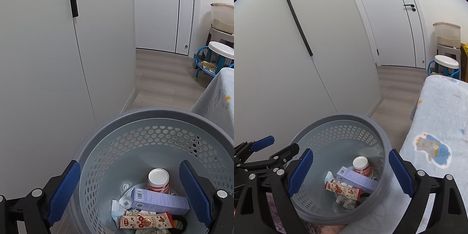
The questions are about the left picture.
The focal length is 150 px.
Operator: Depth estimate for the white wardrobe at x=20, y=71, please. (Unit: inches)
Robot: The camera is 9.7 inches from the white wardrobe at x=20, y=71.
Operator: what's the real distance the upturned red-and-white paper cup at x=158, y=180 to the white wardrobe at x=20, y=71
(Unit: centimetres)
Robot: ~39.9 centimetres
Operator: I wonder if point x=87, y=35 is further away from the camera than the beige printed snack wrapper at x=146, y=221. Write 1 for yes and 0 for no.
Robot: 1
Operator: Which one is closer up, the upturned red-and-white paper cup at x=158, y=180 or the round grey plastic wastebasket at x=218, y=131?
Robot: The round grey plastic wastebasket is closer to the camera.
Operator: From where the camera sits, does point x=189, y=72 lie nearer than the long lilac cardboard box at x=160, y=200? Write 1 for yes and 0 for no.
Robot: 0
